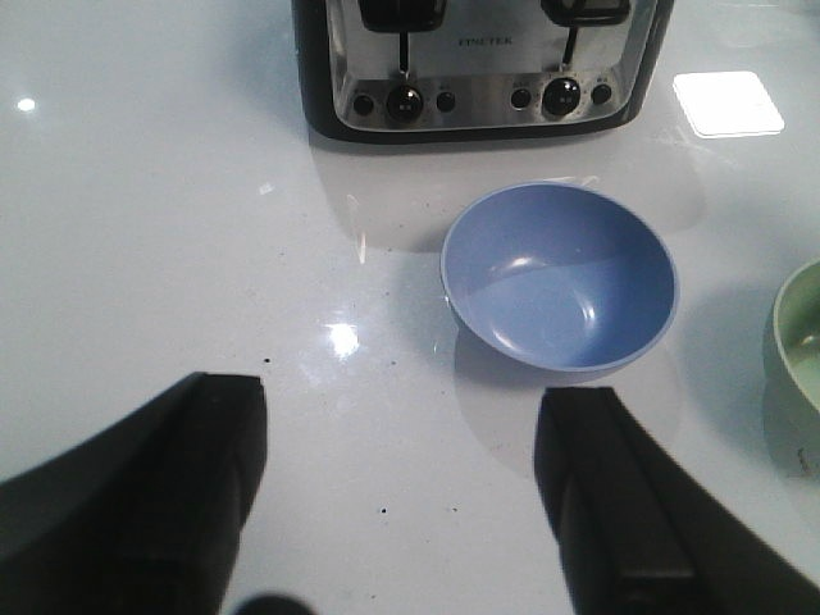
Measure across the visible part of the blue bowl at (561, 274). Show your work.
Real span ≈ 13.3 cm
Opposite edges: (444, 239), (673, 316)
Span in pixels = sqrt((673 - 444)^2 + (316 - 239)^2) = 242 px
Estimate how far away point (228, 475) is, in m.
0.089
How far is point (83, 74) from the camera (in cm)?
55.5
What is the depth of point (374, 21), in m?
0.390
